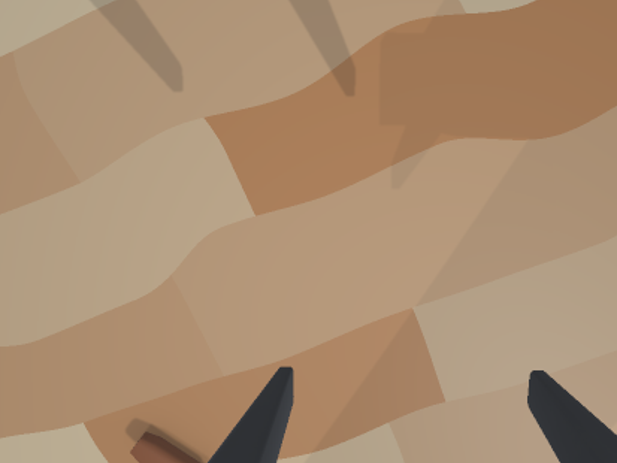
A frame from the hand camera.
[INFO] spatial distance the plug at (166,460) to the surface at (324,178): 5.1 in
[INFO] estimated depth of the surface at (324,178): 6.6 in
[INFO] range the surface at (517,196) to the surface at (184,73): 4.9 in
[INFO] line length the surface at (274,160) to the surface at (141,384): 4.2 in
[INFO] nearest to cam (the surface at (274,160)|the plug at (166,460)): The surface at (274,160)
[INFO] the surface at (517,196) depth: 6.2 in
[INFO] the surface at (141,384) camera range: 7.7 in
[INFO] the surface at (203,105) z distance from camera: 6.6 in
